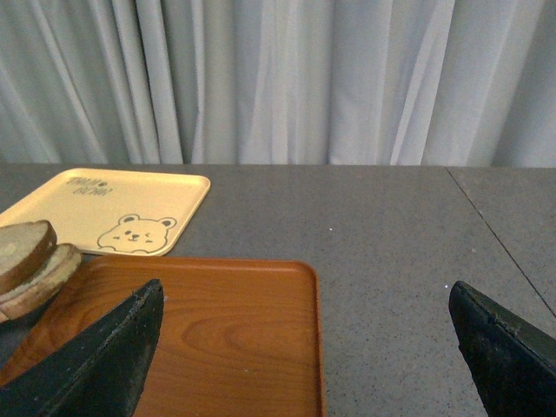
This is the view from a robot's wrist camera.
Camera distance of the spot at pixel (104, 399)? (in mm) Answer: That's 72 mm.
How far is the spot at pixel (231, 390) located from the spot at pixel (104, 399)? (in mm) Answer: They're about 271 mm apart.
Which is nearer in depth, the spot at pixel (232, 323) or the spot at pixel (406, 402)? Answer: The spot at pixel (406, 402).
